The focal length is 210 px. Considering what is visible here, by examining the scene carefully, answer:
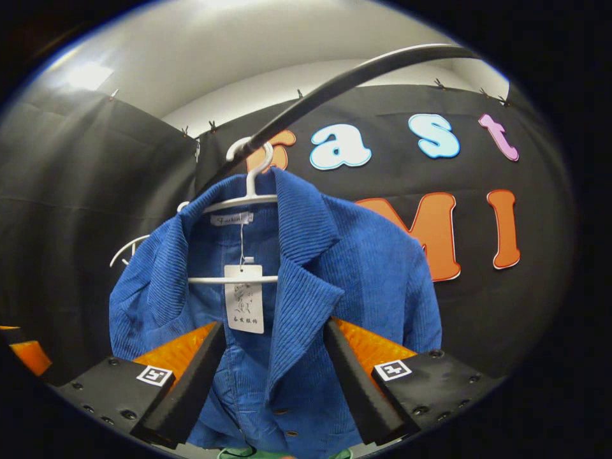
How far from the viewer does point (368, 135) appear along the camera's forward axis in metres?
0.72

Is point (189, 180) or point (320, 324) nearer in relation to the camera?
point (320, 324)

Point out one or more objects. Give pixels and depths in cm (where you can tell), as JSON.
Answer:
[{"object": "white hanger", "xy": [247, 199]}, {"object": "blue corduroy jacket", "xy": [306, 280], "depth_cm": 15.9}, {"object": "dark rail", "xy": [345, 79]}, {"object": "paper tag", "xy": [245, 306], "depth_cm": 21.8}]

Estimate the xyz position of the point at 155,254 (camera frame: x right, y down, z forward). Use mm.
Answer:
(-175, 33, 192)

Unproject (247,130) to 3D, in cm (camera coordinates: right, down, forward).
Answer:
(-28.9, -60.2, 93.8)

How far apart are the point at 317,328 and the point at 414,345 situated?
14.6cm

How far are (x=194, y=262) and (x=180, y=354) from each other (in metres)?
0.16

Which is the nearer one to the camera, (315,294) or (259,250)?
(315,294)

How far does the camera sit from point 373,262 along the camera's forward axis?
7.88 inches

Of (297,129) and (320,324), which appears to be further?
(297,129)

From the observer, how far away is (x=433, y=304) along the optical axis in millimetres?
191

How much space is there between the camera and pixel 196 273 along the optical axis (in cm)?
22.0

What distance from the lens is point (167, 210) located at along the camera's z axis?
2.614 ft

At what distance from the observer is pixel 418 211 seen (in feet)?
1.99

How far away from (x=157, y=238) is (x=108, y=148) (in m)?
0.86

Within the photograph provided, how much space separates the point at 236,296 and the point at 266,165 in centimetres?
18.5

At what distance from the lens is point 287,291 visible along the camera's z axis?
0.16 meters

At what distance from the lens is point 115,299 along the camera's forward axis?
16.2cm
